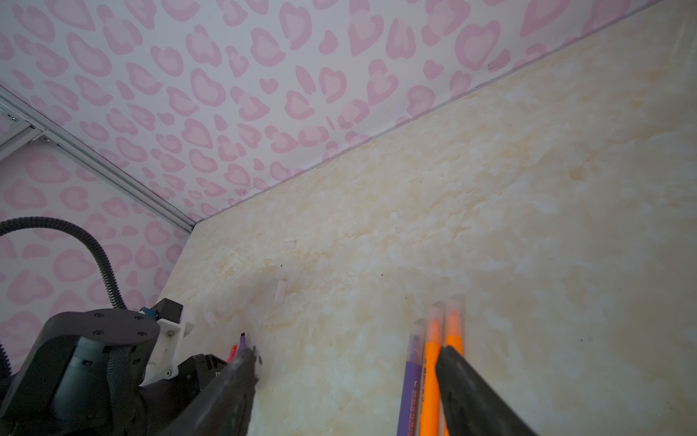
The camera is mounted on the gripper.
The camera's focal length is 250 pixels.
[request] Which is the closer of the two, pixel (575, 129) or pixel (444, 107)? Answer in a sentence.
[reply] Pixel (575, 129) is nearer.
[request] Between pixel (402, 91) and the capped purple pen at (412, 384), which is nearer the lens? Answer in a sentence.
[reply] The capped purple pen at (412, 384) is nearer the lens.
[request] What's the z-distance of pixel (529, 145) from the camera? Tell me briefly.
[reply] About 0.344 m from the camera.
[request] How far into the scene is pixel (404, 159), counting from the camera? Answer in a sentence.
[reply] Its depth is about 0.458 m.
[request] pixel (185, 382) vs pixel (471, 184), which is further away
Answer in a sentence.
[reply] Pixel (471, 184) is further.
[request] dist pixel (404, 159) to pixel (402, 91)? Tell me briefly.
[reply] Around 0.151 m.
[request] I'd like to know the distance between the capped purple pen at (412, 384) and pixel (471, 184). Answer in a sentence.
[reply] I'd say 0.252 m.
